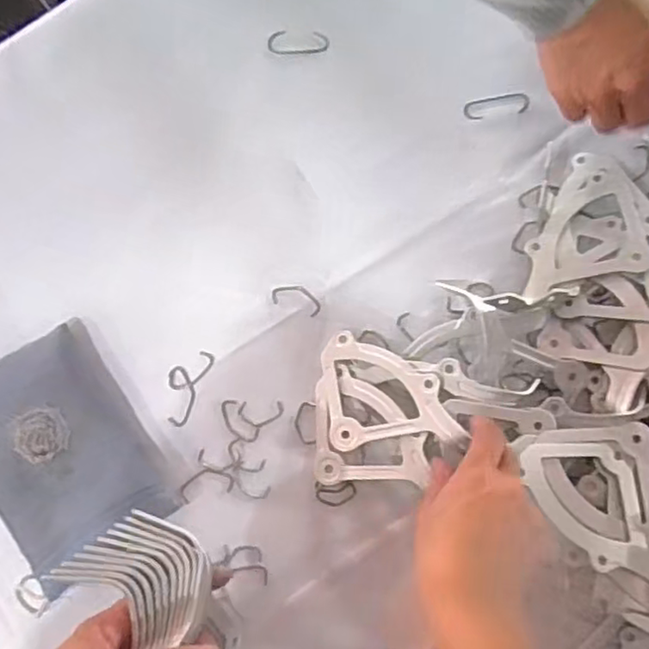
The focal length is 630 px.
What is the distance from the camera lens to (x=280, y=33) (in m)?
0.524

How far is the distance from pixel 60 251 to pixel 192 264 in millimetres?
108

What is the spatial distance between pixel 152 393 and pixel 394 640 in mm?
258

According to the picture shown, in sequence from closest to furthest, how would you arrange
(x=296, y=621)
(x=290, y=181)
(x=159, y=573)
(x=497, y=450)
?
(x=159, y=573), (x=497, y=450), (x=296, y=621), (x=290, y=181)

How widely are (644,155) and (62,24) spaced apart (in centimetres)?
49.5

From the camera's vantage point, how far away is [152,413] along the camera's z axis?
1.591 feet

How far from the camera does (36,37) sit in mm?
534

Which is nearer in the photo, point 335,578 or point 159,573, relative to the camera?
point 159,573

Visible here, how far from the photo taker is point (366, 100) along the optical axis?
0.518m

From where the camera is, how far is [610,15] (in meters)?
0.373

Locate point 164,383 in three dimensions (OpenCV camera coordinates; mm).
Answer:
(-124, 46, 489)

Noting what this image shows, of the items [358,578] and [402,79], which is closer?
[358,578]

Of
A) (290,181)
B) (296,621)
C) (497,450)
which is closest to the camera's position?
(497,450)

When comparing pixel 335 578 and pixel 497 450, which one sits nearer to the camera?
pixel 497 450

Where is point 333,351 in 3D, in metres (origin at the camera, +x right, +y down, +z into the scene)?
(0.007, 0.021, 0.484)

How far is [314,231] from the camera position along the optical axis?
1.655 ft

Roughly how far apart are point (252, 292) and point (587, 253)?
259 millimetres

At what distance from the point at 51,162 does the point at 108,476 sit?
26.3 cm

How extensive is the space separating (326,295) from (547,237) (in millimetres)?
177

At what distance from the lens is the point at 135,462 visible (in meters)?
0.468

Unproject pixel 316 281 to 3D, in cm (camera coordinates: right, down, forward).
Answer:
(-0.6, -3.4, 49.8)

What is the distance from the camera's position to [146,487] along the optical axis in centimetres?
46.5

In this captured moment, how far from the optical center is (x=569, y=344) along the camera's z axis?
1.561ft
